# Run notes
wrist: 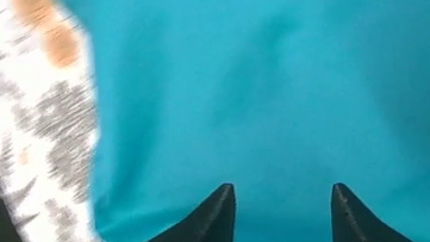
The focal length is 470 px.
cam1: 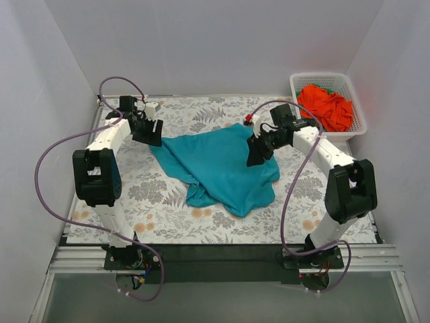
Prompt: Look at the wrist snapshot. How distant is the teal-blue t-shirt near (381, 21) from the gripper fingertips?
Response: It's 12.7 cm.

